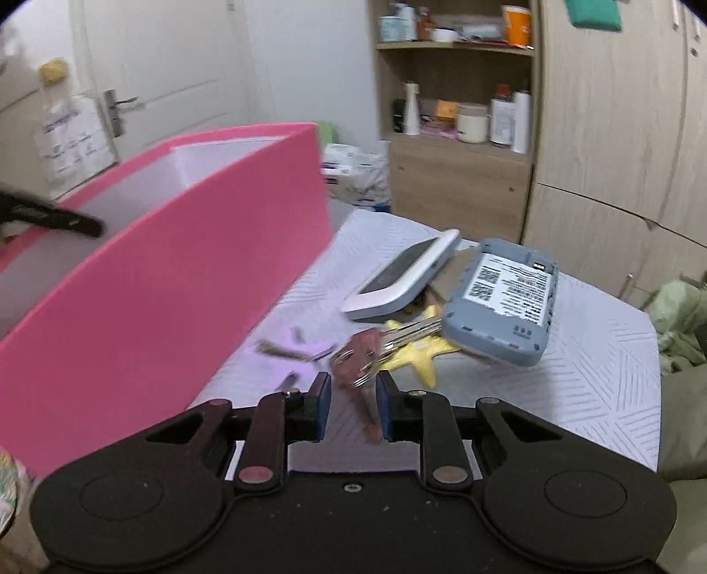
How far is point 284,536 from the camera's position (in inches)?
1.65

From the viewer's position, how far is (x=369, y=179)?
120.8cm

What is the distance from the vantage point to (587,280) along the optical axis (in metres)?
0.81

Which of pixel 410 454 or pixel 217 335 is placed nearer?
pixel 410 454

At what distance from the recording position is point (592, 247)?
29.01 inches

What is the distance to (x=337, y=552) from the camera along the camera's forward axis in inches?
1.54

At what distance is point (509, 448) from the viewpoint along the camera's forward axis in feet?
0.20

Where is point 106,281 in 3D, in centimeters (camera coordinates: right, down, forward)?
(-10.6, -1.0, 11.3)

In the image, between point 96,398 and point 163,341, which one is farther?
point 163,341

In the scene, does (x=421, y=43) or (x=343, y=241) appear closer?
(x=343, y=241)

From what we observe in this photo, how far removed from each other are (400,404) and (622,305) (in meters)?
0.24

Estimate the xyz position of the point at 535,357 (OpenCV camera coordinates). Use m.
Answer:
(0.090, 0.025, 0.142)

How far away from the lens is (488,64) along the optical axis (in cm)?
81.2

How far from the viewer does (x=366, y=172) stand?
3.887 feet

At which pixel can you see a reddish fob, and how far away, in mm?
[360, 358], 190 mm

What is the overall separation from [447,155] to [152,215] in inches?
36.17

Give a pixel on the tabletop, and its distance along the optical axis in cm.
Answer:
[575,375], 16.9 cm

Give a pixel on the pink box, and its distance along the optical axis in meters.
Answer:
(155, 287), 0.140 meters

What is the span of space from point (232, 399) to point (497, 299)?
0.535 ft

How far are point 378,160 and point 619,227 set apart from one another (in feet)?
2.90
